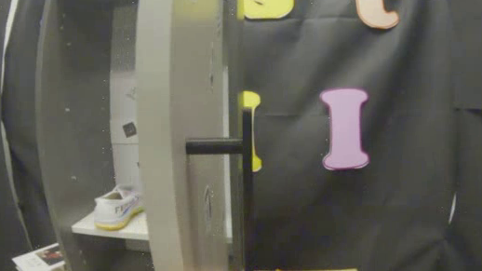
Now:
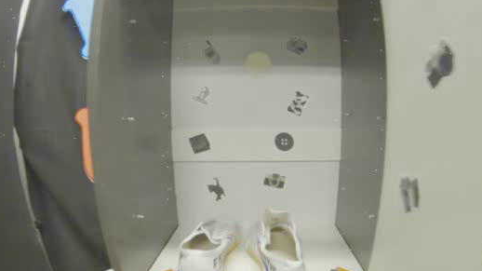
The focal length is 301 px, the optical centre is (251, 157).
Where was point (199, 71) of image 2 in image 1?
[127, 76]
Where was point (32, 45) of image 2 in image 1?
[17, 52]
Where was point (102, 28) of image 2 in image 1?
[44, 52]
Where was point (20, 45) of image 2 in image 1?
[6, 52]
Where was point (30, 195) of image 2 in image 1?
[15, 177]
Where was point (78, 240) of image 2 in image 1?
[51, 215]
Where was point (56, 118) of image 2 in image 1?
[36, 114]
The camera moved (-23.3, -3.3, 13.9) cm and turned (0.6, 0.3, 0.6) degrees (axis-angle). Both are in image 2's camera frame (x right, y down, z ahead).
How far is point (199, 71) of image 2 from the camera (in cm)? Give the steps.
In image 1: (127, 76)
Lens distortion: too large to triangulate
Depth by eye: about 59.6 cm
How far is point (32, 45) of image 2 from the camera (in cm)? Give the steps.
In image 1: (17, 52)
Lens distortion: too large to triangulate
Depth by eye: about 79.0 cm
